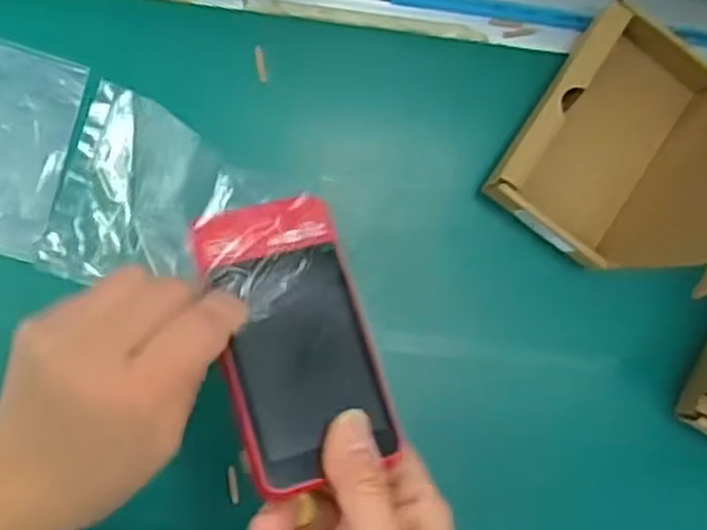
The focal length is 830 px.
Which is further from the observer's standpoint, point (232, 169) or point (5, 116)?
point (232, 169)

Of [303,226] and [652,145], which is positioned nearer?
[303,226]

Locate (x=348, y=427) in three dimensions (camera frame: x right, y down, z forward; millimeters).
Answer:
(-2, 62, 316)

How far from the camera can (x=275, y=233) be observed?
13.43 inches

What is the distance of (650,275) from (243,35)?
27.9cm

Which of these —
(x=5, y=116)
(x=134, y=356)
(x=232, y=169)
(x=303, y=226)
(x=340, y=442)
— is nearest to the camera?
(x=134, y=356)

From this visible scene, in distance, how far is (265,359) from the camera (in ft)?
1.067

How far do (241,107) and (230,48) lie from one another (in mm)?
33

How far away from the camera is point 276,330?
0.328 meters

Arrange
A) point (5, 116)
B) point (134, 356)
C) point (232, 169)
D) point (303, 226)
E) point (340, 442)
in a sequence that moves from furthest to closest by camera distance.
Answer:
point (232, 169), point (5, 116), point (303, 226), point (340, 442), point (134, 356)

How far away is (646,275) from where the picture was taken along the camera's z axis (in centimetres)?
50.8

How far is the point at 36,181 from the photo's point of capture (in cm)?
43.0

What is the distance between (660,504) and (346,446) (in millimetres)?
327

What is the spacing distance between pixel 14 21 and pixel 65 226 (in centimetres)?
11.0

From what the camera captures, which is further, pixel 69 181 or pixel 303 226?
pixel 69 181

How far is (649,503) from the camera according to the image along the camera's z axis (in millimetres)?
558

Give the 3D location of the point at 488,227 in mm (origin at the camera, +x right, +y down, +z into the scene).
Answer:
(79, -22, 490)

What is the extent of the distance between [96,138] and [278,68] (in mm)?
111

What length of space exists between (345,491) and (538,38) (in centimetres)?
30.1

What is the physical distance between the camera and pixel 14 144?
0.428 m

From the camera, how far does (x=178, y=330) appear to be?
0.287m

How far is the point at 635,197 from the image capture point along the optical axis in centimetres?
48.8

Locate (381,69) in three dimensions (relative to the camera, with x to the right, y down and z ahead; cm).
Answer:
(1.6, -11.2, 48.0)
